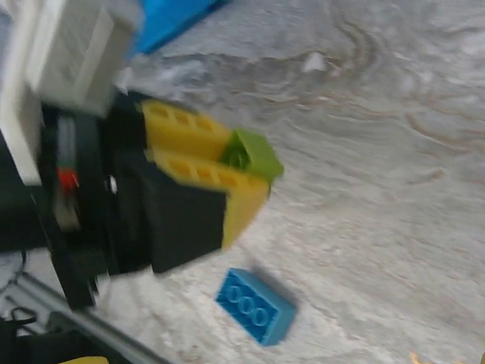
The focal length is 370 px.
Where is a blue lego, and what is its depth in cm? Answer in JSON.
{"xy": [256, 306], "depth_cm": 28.3}
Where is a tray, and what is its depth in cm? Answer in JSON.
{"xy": [170, 18], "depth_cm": 40.9}
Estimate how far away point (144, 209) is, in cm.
15.7
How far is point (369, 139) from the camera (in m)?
0.273
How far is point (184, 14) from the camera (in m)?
0.402
